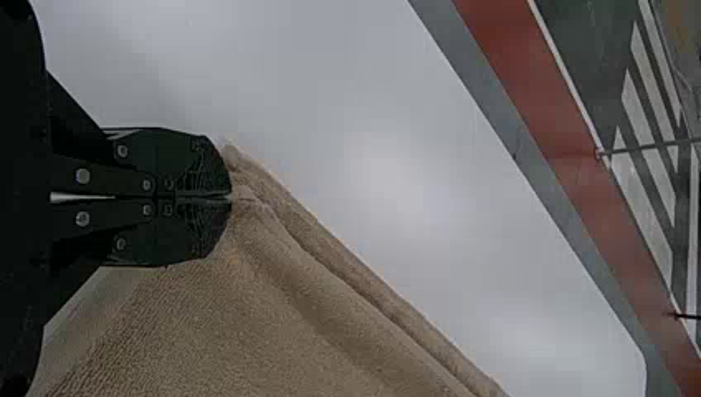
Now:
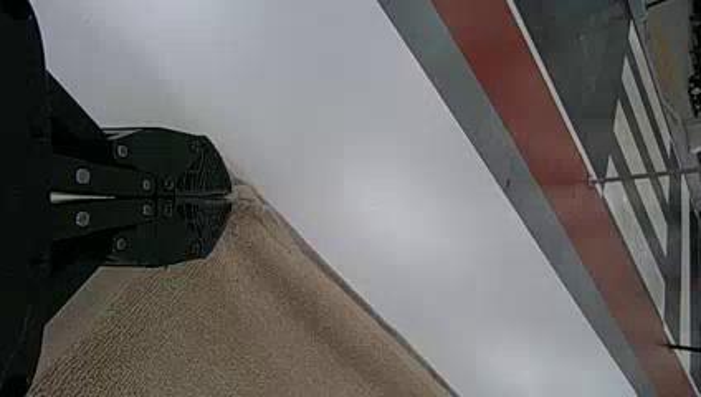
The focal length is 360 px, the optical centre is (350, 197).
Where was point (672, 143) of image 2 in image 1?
[681, 110]
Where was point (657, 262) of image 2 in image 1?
[665, 235]
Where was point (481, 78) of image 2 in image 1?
[486, 51]
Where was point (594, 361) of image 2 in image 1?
[605, 327]
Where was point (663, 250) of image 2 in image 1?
[672, 223]
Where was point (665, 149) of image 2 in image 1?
[674, 118]
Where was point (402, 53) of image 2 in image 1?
[412, 20]
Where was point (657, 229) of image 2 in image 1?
[665, 202]
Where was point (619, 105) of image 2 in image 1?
[627, 74]
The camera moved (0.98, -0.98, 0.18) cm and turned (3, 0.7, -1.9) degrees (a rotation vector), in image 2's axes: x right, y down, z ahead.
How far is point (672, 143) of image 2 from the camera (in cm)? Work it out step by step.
Same point in image 1: (681, 110)
Lens distortion: small
Corrected for the turn = (681, 110) rotated by (-3, -0.7, 1.9) degrees = (672, 141)
Disparity in y = 141 - 143 = -2 px, too small to triangulate
Estimated depth ≈ 550.2 cm
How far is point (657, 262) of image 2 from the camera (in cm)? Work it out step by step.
Same point in image 1: (665, 235)
Lens distortion: small
Corrected for the turn = (665, 235) rotated by (-3, -0.7, 1.9) degrees = (658, 264)
Disparity in y = 264 - 262 = 2 px, too small to triangulate
Estimated depth ≈ 433.5 cm
